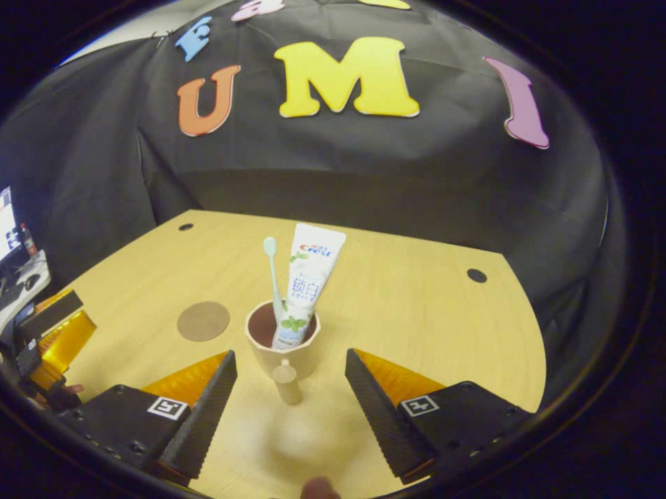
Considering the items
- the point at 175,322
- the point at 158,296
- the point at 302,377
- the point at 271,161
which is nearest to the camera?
the point at 302,377

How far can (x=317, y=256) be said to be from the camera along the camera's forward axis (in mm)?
193

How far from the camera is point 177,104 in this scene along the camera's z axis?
53.9cm

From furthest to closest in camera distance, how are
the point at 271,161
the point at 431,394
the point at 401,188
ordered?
the point at 271,161, the point at 401,188, the point at 431,394

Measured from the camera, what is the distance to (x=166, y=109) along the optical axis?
548 mm

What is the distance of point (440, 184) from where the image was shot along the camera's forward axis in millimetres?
464

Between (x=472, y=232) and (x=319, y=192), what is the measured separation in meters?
0.427

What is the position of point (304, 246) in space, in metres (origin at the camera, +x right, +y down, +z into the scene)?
(-0.025, -0.003, 0.195)

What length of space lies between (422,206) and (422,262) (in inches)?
6.12

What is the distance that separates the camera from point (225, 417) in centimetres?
16.4

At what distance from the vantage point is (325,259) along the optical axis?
19.2 cm

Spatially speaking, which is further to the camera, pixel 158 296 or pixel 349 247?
pixel 349 247

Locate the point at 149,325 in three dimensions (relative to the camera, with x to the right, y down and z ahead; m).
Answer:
(-0.316, 0.154, 0.270)

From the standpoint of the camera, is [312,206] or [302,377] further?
[312,206]

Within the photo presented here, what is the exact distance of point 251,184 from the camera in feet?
2.041

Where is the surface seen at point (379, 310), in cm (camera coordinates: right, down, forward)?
(7.9, 11.0, 34.8)

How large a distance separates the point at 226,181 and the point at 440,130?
25.66 inches

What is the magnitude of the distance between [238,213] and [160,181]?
1.591 feet

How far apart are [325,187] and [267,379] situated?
0.505m

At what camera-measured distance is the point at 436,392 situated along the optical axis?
2.77 inches

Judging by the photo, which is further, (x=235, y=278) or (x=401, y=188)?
(x=401, y=188)

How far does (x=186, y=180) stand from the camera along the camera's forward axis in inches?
27.10

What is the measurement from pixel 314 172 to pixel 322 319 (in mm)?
414
